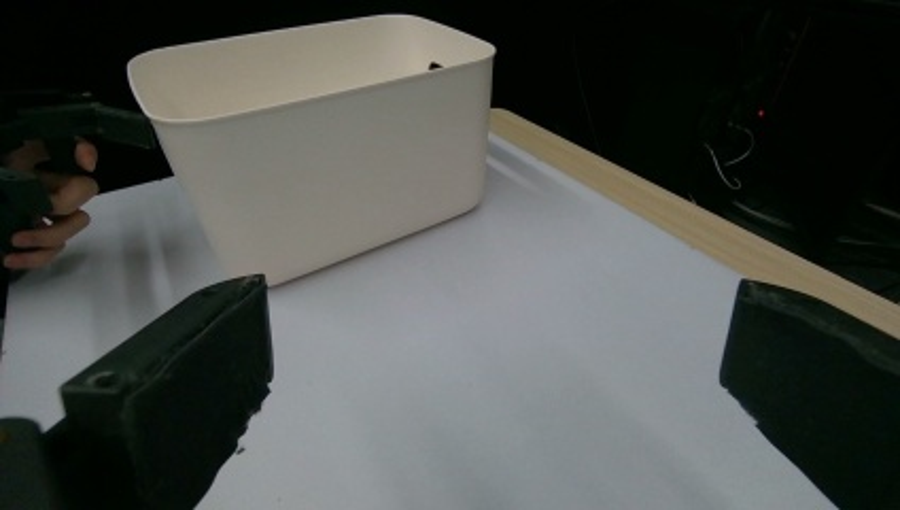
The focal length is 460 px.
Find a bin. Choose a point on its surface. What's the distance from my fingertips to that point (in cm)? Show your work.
Where the fingertips would meet: at (485, 281), depth ≈ 11.2 cm
Bin: at (342, 139), depth ≈ 32.2 cm
Ahead = object depth − fingertip depth = 32.2 − 11.2 = 21.0 cm
Right of the fingertips ≈ -8.3 cm
Down from the fingertips ≈ -8.7 cm
Distance = √(ahead² + right² + down²) = √(21.0² + (-8.3)² + (-8.7)²) = 24.2 cm
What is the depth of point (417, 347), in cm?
32.3
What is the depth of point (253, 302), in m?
0.081
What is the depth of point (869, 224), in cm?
132.1
